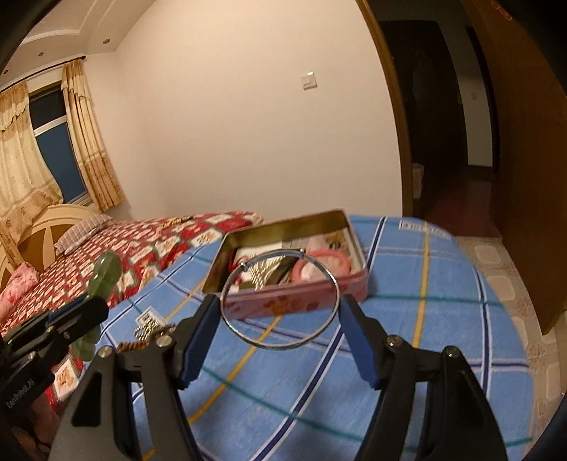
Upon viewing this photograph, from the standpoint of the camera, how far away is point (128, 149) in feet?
5.912

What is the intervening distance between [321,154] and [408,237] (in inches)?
42.25

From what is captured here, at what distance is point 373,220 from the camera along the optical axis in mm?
345

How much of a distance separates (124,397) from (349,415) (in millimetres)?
159

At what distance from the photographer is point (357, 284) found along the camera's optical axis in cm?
21.3

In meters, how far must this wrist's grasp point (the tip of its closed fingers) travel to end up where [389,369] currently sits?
0.080

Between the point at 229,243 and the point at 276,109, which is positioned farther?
the point at 276,109

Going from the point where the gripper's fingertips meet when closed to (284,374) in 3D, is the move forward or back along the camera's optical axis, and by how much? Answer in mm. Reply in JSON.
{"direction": "forward", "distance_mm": 49}

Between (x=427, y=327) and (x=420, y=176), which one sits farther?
(x=420, y=176)

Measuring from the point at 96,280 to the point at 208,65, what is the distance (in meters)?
1.684

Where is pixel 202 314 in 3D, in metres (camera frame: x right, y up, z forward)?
(-0.035, -0.034, 0.094)

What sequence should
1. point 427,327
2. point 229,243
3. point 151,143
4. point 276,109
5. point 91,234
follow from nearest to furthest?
point 427,327 → point 229,243 → point 276,109 → point 91,234 → point 151,143

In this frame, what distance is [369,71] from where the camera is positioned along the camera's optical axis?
31.90 inches

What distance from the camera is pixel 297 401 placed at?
0.150 metres

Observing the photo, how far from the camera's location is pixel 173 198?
1985mm

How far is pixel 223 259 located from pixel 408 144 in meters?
1.166

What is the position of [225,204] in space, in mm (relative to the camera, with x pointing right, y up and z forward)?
(-430, 308, 1748)

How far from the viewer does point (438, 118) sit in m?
1.676

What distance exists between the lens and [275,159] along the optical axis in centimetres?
135.6

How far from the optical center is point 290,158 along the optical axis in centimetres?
131.0

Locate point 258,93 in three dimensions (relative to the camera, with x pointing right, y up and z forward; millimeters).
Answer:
(-116, 937, 1140)

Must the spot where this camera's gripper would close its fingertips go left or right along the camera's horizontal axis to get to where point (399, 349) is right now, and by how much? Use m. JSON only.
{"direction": "right", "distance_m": 0.045}

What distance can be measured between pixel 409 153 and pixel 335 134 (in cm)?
44.5

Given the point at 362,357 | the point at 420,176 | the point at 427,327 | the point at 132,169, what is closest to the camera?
the point at 362,357

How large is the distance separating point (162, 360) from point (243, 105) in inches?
59.28

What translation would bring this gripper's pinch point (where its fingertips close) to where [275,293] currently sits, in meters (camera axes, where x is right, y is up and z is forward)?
(-0.003, -0.018, 0.100)
